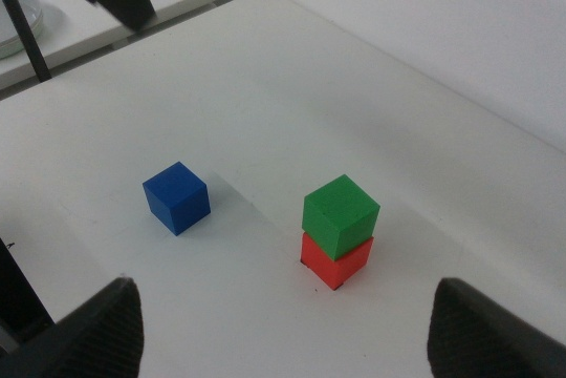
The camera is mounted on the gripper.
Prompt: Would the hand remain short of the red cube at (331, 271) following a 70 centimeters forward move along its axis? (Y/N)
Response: N

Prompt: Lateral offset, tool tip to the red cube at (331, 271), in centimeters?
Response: Probably 6.3 centimeters right.

